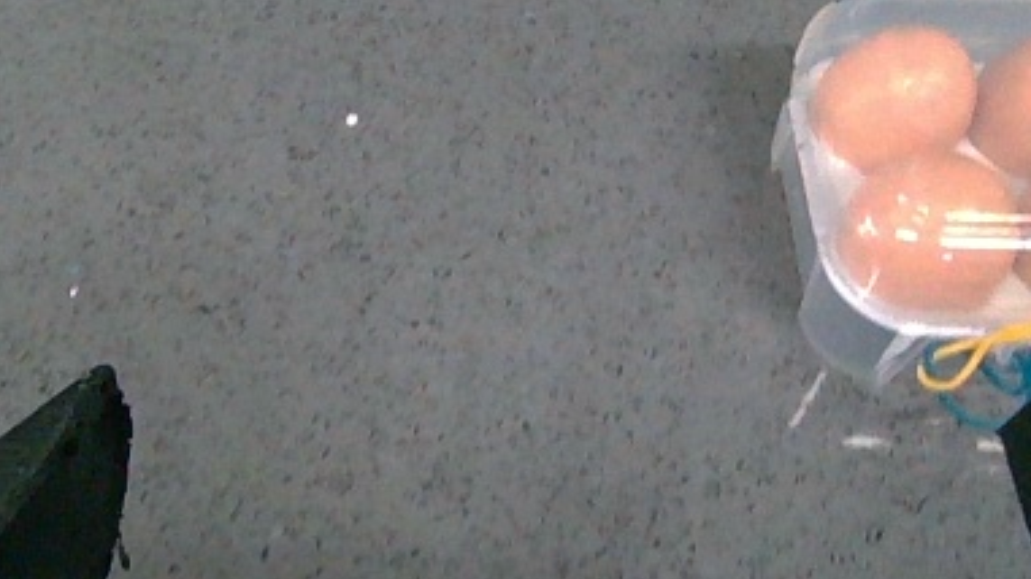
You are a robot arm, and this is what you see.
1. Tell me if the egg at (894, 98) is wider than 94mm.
No
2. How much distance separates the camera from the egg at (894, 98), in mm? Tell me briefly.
288mm.
